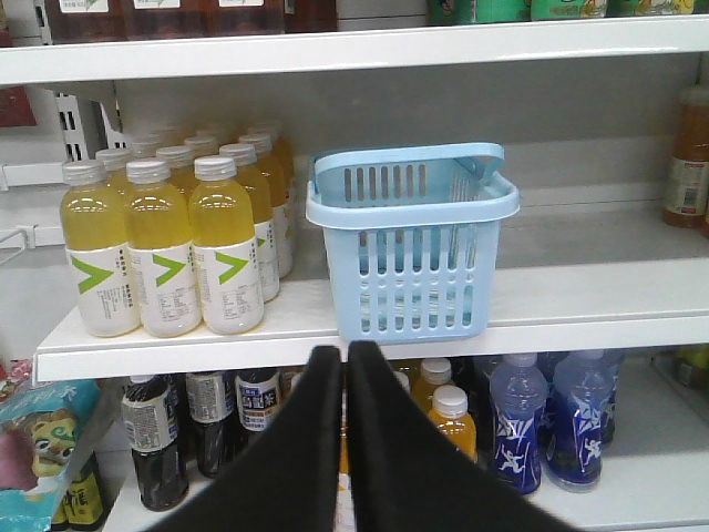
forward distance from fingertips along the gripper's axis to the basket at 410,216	34.6 cm.
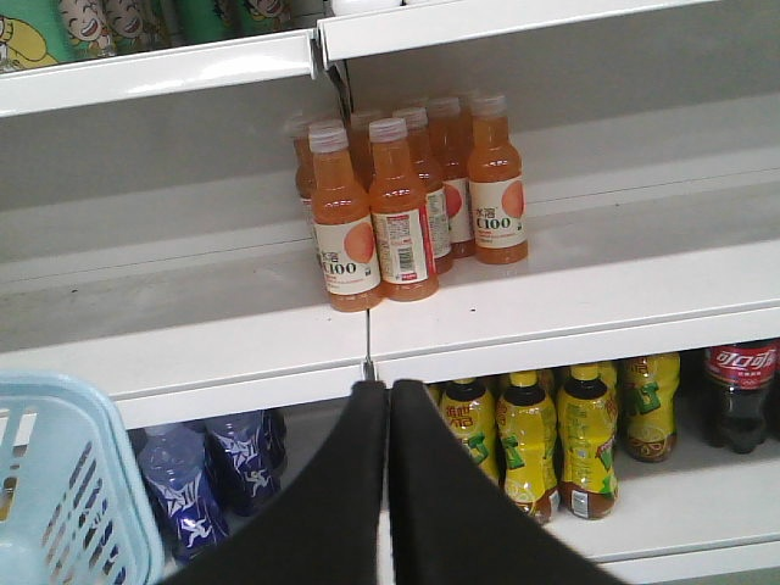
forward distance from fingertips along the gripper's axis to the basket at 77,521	19.6 cm.
